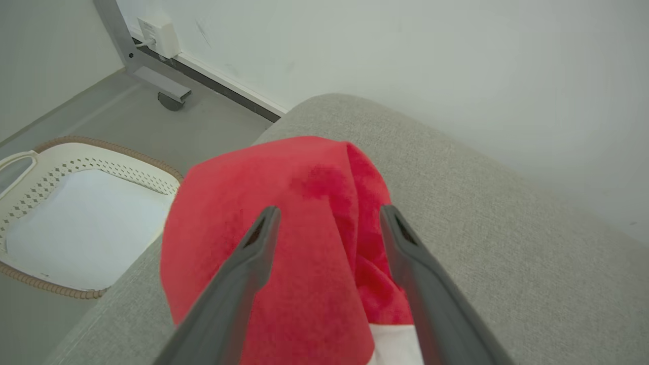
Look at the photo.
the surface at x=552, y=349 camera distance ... 6.1 in.
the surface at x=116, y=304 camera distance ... 6.3 in.
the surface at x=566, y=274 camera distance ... 7.5 in.
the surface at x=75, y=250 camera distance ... 15.7 in.
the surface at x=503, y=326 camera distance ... 6.3 in.
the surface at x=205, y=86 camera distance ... 28.1 in.
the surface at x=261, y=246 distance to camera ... 3.1 in.
